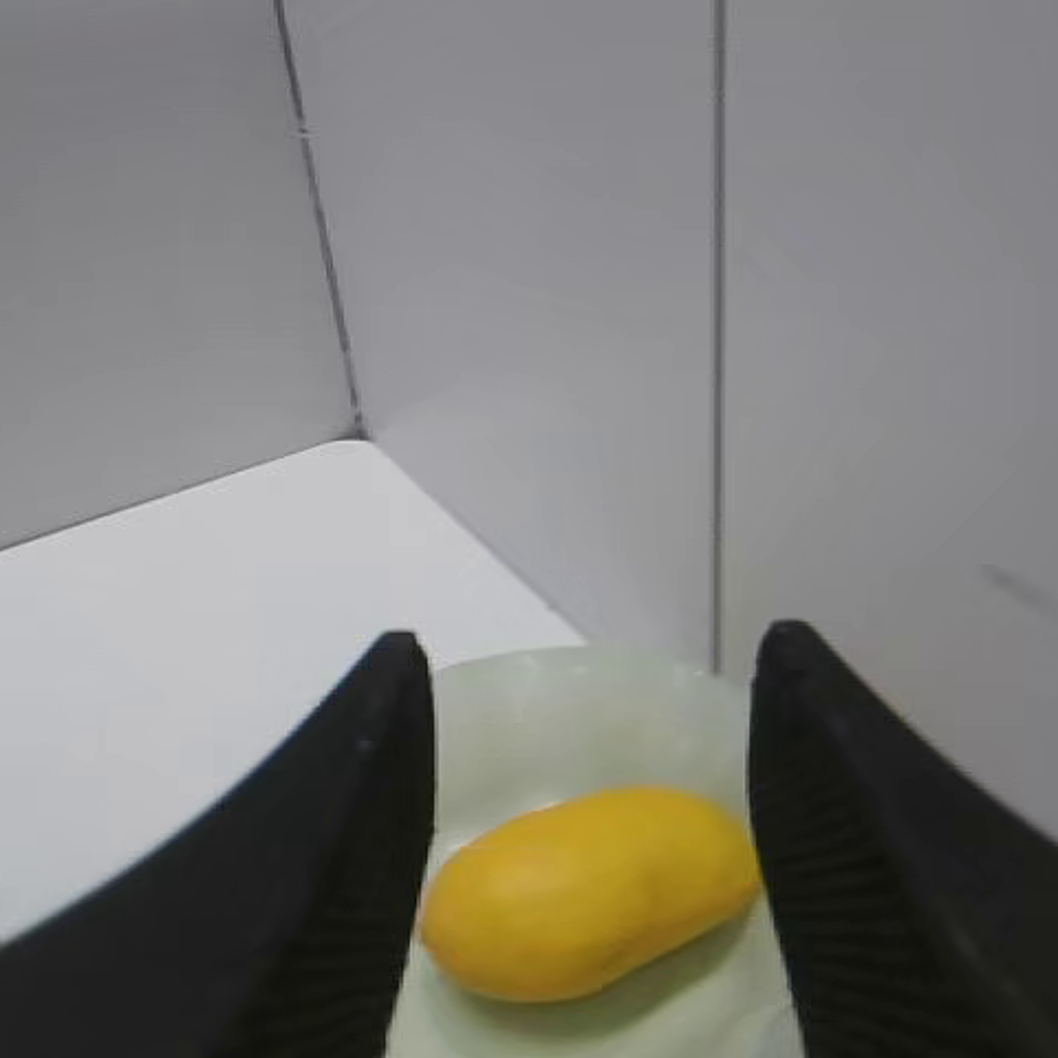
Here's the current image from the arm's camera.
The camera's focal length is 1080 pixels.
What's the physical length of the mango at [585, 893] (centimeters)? 11.4cm
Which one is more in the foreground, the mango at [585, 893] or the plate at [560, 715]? the mango
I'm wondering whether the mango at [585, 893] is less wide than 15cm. yes
